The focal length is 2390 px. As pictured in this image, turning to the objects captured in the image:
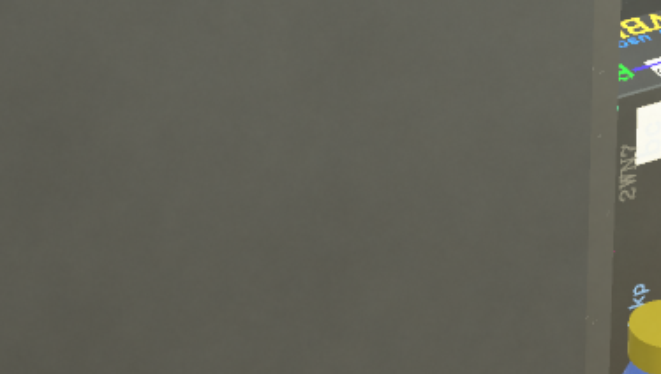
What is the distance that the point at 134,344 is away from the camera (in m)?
0.62

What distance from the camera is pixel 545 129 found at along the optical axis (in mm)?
652

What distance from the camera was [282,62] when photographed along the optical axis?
600 mm

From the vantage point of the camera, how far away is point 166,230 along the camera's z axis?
0.61 metres

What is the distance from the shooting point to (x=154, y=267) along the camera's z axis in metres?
0.61

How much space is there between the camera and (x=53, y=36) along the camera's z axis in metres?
0.56

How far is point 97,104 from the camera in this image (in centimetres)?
58.0

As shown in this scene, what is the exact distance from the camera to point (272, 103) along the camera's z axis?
604mm

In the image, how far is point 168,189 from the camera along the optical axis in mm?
602
